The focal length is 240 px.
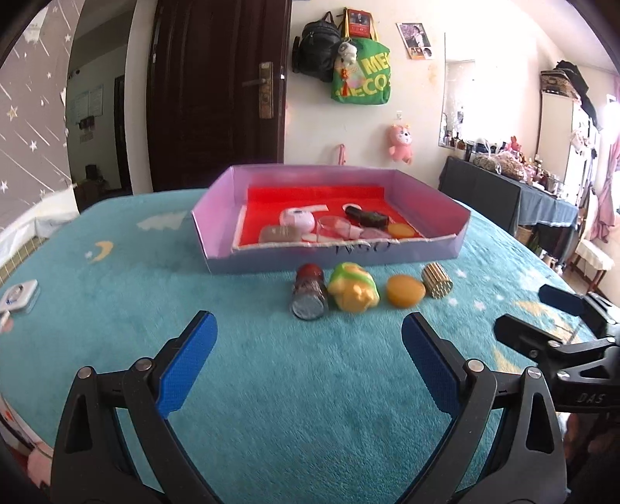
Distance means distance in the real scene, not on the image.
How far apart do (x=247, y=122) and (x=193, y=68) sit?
17.03 inches

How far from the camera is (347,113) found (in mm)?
1166

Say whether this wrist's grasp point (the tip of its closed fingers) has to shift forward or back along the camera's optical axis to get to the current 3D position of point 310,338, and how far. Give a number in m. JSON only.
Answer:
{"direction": "forward", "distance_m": 0.038}

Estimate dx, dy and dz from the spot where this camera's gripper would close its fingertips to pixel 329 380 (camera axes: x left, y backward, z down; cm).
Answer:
(-1.4, -0.7, 5.1)

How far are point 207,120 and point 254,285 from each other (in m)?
1.03

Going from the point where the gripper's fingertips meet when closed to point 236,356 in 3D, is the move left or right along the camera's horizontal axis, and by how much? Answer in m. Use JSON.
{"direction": "left", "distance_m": 0.049}

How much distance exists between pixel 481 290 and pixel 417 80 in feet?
4.75

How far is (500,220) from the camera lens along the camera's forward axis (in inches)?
36.55

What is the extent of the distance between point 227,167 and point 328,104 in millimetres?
638

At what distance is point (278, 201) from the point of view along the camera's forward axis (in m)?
0.40

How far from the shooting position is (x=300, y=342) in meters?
0.16

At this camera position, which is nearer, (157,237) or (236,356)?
(236,356)

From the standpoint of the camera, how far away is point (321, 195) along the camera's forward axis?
40.9 centimetres

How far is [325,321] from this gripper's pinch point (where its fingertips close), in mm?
60

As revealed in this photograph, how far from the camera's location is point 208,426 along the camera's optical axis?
10.1cm

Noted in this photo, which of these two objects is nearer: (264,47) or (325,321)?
(325,321)

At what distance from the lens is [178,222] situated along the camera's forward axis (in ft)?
1.09

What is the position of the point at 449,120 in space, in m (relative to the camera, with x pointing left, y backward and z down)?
(-0.940, -1.220, -0.839)

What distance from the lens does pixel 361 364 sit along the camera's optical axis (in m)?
0.15

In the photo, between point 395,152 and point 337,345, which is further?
point 395,152

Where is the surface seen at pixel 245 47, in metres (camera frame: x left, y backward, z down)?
(0.266, -0.726, -0.849)

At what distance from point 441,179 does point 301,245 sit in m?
1.58

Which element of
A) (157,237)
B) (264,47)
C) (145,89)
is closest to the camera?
(157,237)

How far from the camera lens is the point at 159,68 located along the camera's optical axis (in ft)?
2.63

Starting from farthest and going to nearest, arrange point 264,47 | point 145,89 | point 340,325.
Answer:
1. point 145,89
2. point 264,47
3. point 340,325

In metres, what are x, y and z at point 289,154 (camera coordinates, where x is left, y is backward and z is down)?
(0.102, -1.262, -0.519)

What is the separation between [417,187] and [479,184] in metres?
1.09
